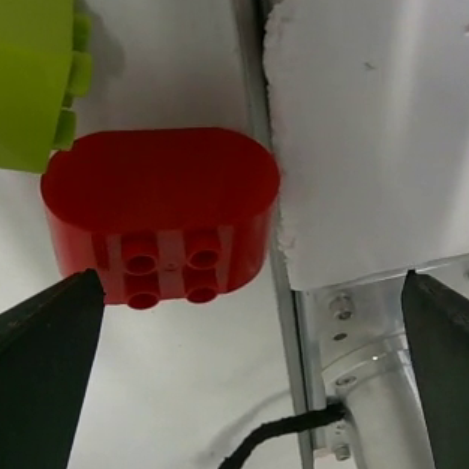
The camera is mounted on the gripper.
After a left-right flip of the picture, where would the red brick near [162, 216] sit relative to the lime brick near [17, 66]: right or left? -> left
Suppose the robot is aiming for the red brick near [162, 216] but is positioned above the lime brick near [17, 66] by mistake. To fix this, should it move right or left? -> right
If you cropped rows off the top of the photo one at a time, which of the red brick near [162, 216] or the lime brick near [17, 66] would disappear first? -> the lime brick
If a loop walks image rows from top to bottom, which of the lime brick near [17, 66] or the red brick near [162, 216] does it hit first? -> the lime brick
